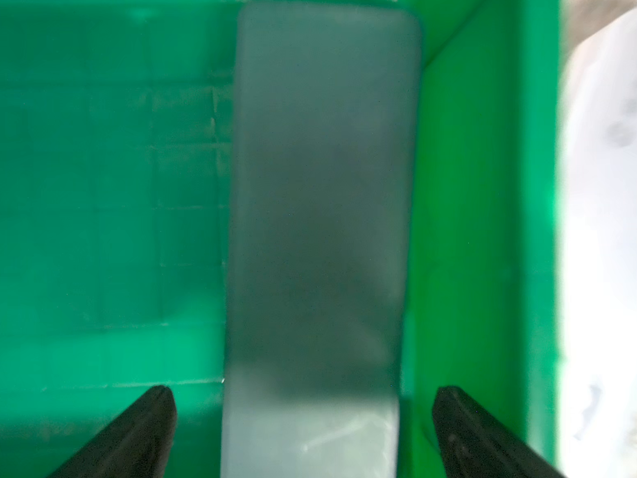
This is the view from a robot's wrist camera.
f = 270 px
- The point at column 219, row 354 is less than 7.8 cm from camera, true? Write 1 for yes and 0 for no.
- 0
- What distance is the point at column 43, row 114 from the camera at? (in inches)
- 4.7 in
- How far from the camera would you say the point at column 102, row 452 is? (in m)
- 0.063 m
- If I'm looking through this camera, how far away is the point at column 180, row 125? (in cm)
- 12.4 cm
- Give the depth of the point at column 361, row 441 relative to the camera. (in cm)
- 10.6 cm
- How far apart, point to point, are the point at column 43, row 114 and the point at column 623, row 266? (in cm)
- 28.4 cm
